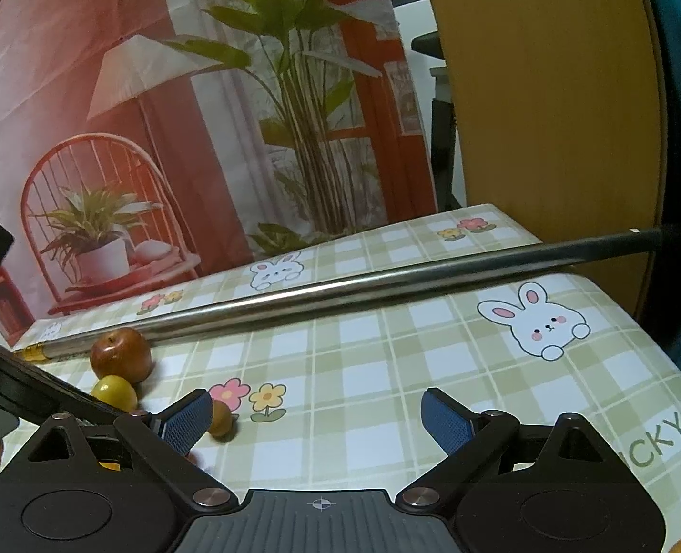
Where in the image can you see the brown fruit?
(220, 418)

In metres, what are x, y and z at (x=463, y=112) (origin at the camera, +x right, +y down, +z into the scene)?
(0.183, -0.244, 0.466)

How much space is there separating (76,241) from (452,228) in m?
0.759

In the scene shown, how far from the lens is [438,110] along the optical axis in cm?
82.8

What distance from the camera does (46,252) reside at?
631 millimetres

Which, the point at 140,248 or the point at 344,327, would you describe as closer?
the point at 344,327

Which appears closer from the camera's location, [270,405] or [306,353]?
[270,405]

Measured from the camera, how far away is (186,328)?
36.3 cm

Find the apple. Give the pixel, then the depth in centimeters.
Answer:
[120,355], 29.1 centimeters

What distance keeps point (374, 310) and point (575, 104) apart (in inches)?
13.70

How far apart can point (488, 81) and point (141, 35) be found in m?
0.592

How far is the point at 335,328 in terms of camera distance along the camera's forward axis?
325mm

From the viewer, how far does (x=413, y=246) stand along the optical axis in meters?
0.435

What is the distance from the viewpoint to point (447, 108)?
0.816 meters

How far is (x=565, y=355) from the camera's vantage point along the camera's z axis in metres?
0.228

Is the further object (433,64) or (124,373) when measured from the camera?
(433,64)

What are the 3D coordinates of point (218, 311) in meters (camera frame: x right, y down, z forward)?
(-0.127, 0.036, 0.355)

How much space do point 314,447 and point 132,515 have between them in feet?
0.633

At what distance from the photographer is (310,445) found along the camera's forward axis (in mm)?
220
